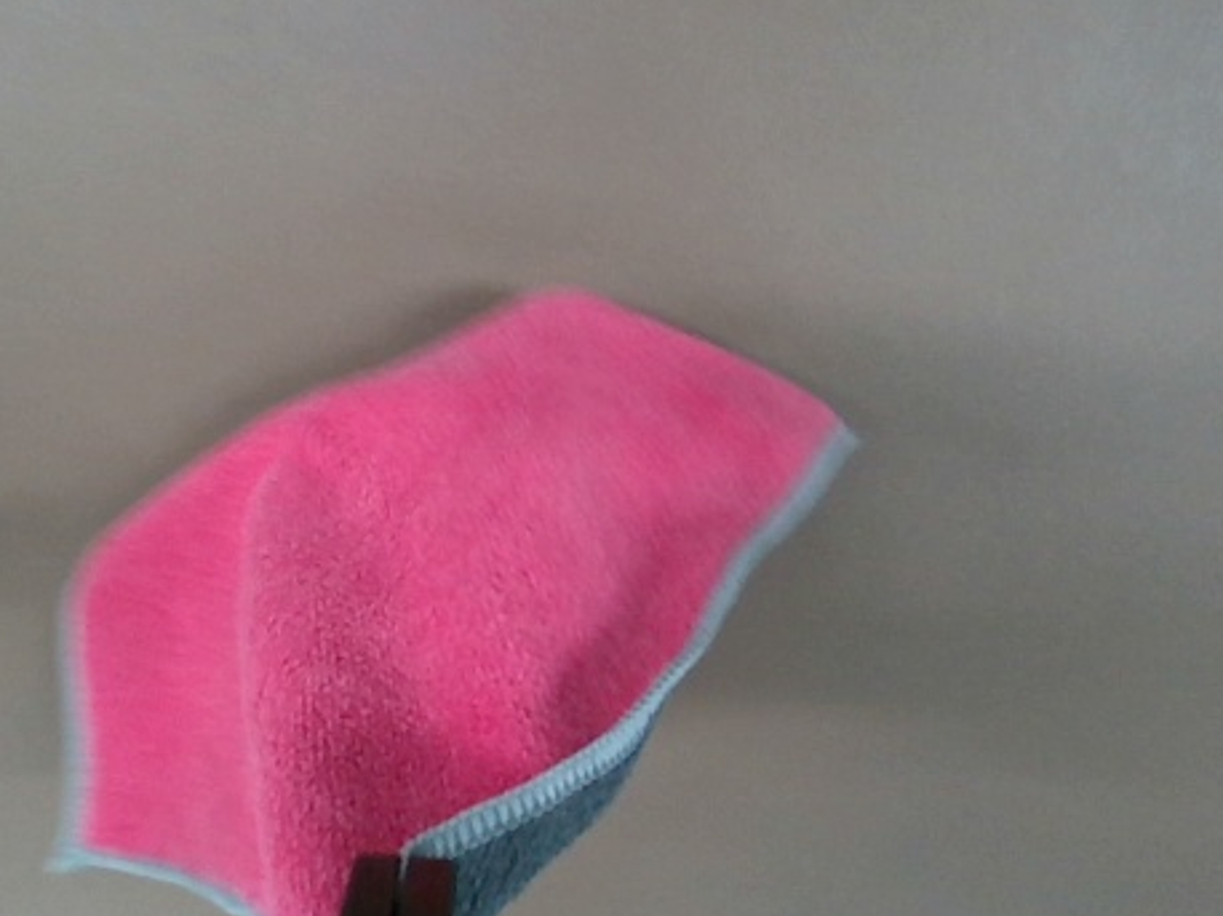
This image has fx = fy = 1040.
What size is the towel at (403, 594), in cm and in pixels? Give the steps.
Actual size ≈ 20.3 cm
Endpoints: (200, 893), (604, 302)
Apparent size = √((604 − 200)² + (893 − 302)²) = 716 px
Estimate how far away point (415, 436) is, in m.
0.282
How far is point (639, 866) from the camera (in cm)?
39.4
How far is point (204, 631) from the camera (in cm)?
28.1
